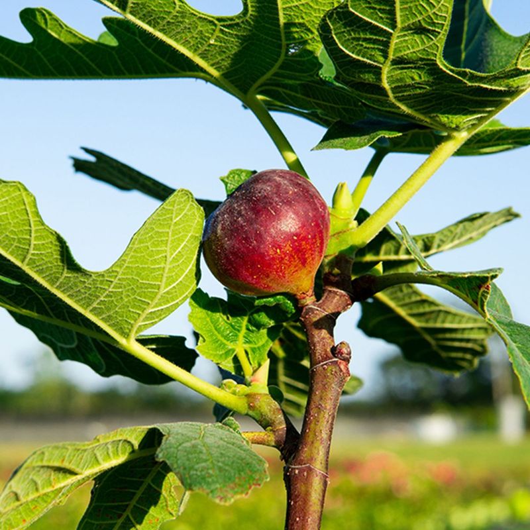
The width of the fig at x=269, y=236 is 4.6 cm.
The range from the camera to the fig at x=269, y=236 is 39.0 cm.
